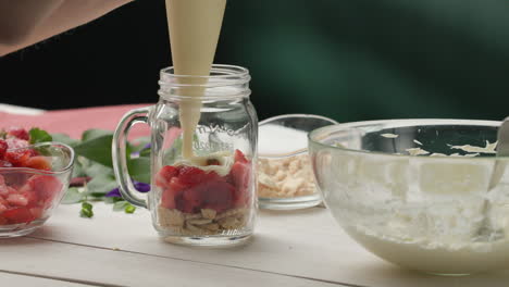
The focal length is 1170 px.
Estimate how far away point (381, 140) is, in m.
0.899
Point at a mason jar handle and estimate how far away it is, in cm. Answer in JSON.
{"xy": [122, 154], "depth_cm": 91.3}
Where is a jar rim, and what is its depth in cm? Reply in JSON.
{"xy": [209, 84], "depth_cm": 86.8}
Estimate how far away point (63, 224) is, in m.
0.926
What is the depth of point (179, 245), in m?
0.871
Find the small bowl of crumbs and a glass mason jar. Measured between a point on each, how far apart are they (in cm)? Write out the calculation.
Small bowl of crumbs: at (287, 162), depth ≈ 100.5 cm
Glass mason jar: at (198, 157), depth ≈ 87.9 cm
Offset across the image ≈ 7.1 cm
Depth offset = 100.5 − 87.9 = 12.6 cm
Distance = √(offset across the image² + depth offset²) = √(7.1² + 12.6²) = 14.5 cm
